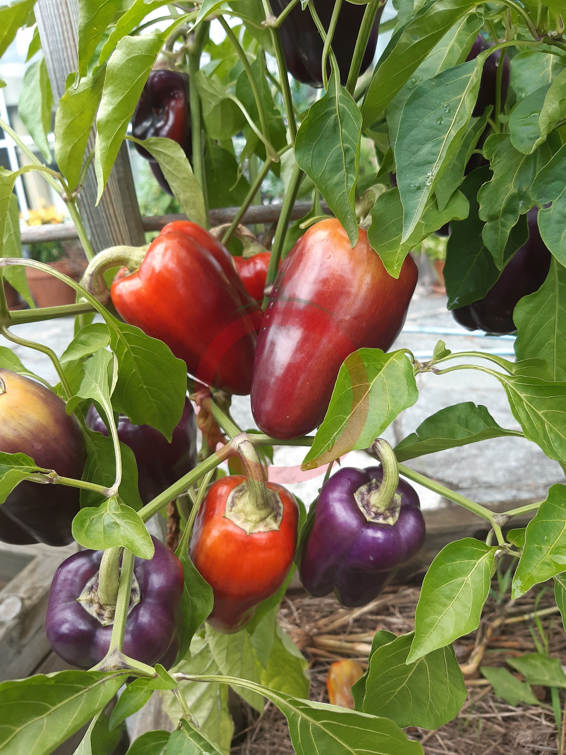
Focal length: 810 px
- I'd like to know the width of the dark purple pepper seen at (357, 540). A rough figure will do. Don't use digits.
- Fifty-four millimetres.
- Check the length of the red bell pepper seen at (322, 324). A rough figure will do. Don't use digits.
- One hundred twelve millimetres.
- please estimate depth for the dark purple pepper seen at (357, 540)
A rough figure will do. Don't use digits.
- Four hundred twenty-five millimetres.
- Tell me which of the green leaf seen at (432, 134) and the red bell pepper seen at (322, 324) is more distant from the lens.
- The red bell pepper.
- How far does the dark purple pepper seen at (357, 540) sit from the red bell pepper seen at (322, 324)? A rough figure will do. Don't use digits.
- One hundred fifteen millimetres.
